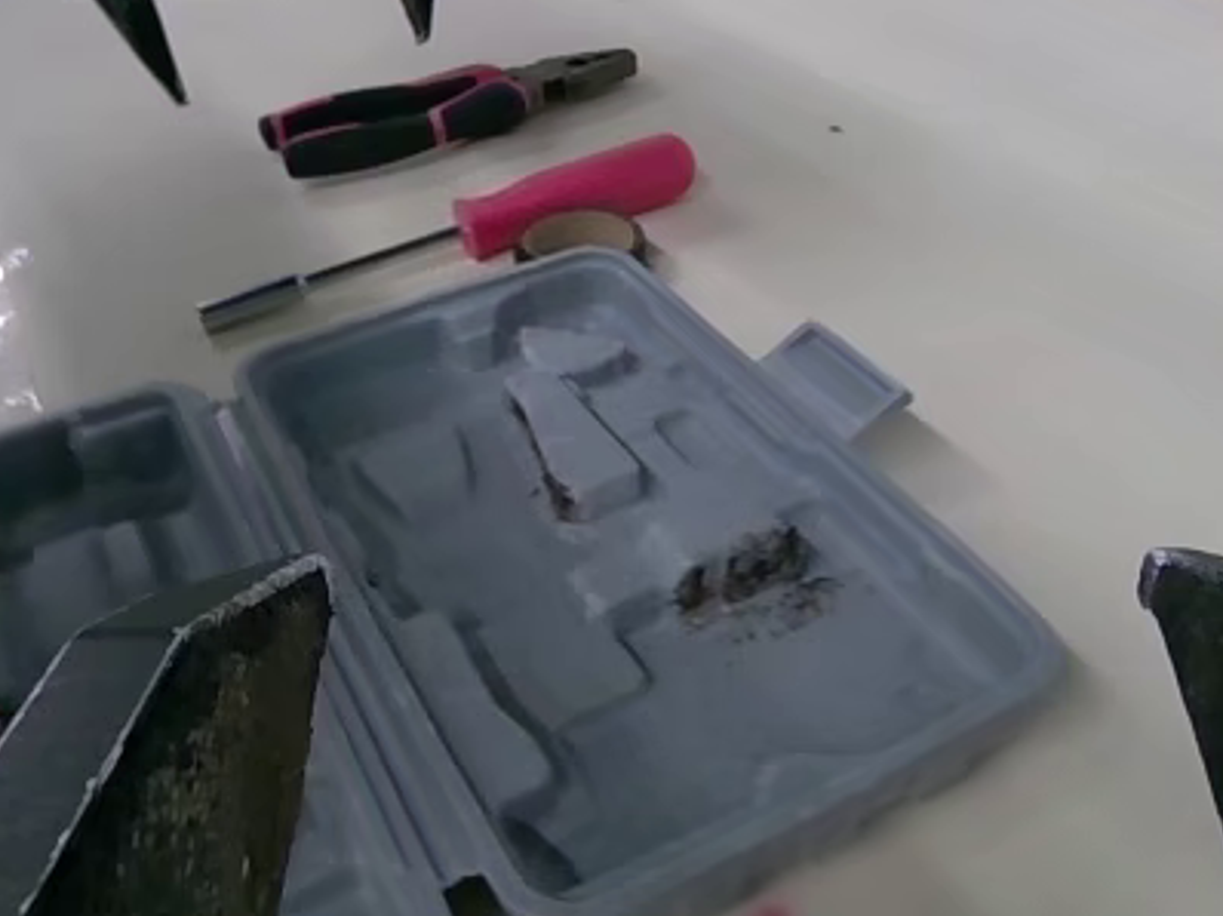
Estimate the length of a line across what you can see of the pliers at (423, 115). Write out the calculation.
Actual size: about 14.7 cm
Edge pixels: (273, 149), (633, 69)
Size in the image = sqrt((633 - 273)^2 + (149 - 69)^2) = 369 px
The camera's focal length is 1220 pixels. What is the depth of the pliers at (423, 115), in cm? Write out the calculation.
Distance = focal length * actual size / size in the image = 1220 * 14.7 / 369 = 48.6 cm
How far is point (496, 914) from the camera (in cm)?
21.5
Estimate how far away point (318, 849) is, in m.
0.22
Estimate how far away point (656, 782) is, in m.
0.23
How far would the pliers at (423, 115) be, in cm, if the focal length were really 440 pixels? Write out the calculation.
Distance = focal length * actual size / size in the image = 440 * 14.7 / 369 = 17.5 cm
